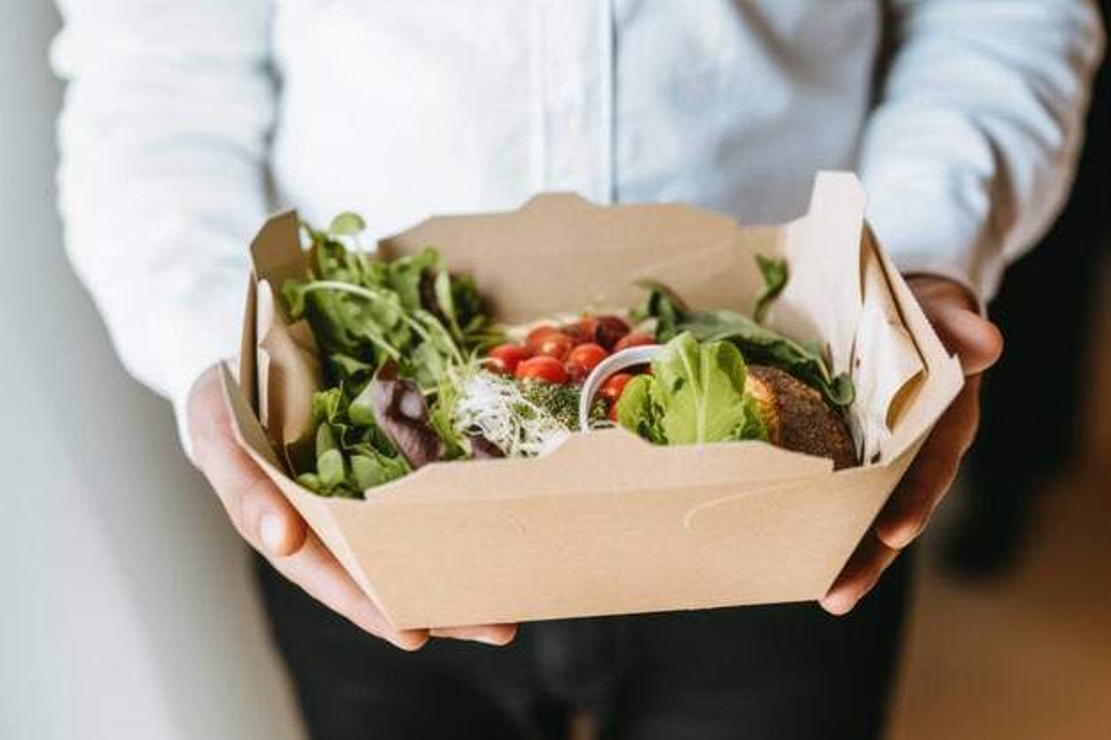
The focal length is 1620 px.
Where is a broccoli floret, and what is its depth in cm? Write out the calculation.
Location: (561, 401)
Opposite edges: (519, 384), (606, 417)
Size in pixels = √((606 - 519)² + (417 - 384)²) = 93 px
True size ≈ 3.0 cm
Depth = focal length · true size / size in pixels = 1620 · 3.0 / 93 = 52.3 cm
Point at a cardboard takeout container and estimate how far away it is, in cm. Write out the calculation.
Location: (618, 476)
Opposite edges: (267, 471), (959, 375)
Size in pixels = √((959 - 267)² + (471 - 375)²) = 699 px
True size ≈ 21.1 cm
Depth = focal length · true size / size in pixels = 1620 · 21.1 / 699 = 48.9 cm
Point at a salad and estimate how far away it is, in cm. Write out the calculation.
Location: (527, 373)
Opposite edges: (325, 357), (852, 389)
Size in pixels = √((852 - 325)² + (389 - 357)²) = 528 px
True size ≈ 17.3 cm
Depth = focal length · true size / size in pixels = 1620 · 17.3 / 528 = 53.1 cm
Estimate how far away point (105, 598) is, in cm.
67.1
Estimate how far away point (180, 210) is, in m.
0.605
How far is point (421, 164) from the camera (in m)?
0.610
